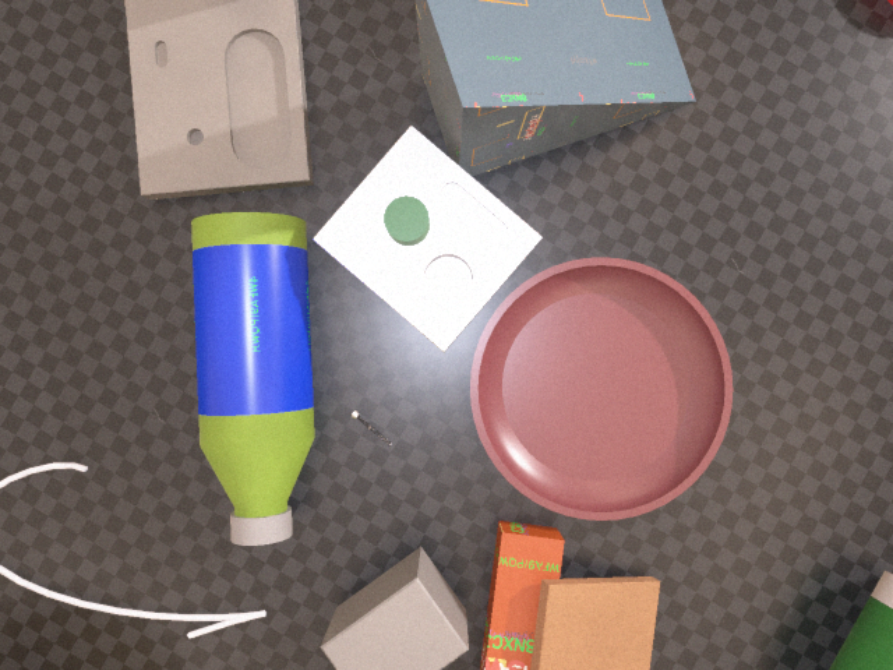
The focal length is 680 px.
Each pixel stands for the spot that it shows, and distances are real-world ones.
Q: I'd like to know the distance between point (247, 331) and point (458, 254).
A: Roughly 10.5 centimeters.
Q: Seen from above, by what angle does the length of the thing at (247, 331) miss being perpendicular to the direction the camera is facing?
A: Roughly 88°.
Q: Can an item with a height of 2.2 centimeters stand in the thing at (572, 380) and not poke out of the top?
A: No.
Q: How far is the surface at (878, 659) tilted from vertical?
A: Roughly 24°.
